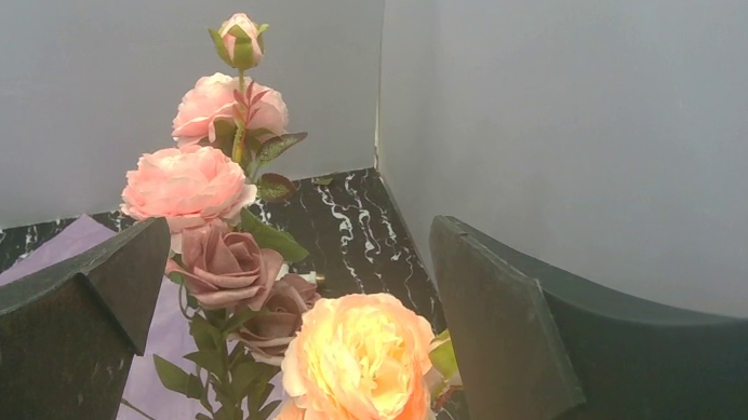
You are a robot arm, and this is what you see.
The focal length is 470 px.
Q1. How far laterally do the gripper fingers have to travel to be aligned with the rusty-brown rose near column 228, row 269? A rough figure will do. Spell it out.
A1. three centimetres to the left

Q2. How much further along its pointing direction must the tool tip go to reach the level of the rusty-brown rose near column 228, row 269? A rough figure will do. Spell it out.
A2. two centimetres

